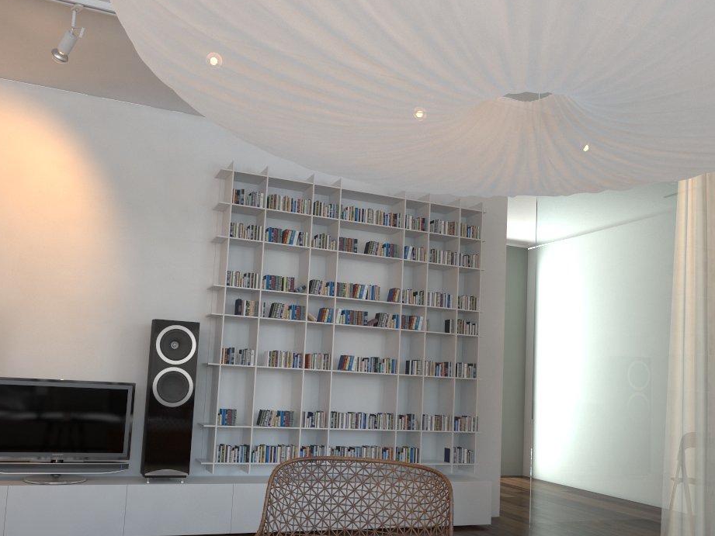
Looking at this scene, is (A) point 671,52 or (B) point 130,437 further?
(B) point 130,437

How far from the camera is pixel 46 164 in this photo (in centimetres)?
439

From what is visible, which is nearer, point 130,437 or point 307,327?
point 130,437

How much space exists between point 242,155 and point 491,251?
7.06 ft

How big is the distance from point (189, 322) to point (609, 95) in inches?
140

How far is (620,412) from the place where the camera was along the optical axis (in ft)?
8.16

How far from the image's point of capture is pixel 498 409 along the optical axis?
18.0ft

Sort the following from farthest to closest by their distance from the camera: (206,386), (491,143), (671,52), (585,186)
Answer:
(206,386)
(585,186)
(491,143)
(671,52)

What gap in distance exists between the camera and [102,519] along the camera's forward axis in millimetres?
3891

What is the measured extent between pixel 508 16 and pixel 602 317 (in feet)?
6.47

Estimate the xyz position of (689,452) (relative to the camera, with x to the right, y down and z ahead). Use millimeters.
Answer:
(1070, 595, 2198)

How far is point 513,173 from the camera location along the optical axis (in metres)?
1.47

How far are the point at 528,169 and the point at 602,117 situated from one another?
0.25 metres

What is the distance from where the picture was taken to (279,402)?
477 centimetres

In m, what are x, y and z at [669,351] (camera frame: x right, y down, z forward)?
(1.05, 0.28, 2.33)

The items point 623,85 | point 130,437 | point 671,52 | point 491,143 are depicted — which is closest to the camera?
point 671,52

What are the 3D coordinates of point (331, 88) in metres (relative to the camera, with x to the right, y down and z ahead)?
(-0.04, -0.28, 1.10)

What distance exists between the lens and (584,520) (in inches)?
101

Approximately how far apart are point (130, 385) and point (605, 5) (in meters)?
3.92

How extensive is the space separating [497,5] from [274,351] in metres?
3.90

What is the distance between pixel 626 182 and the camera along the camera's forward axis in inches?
59.6

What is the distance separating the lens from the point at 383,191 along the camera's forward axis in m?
5.32

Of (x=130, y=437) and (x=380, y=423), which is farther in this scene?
(x=380, y=423)
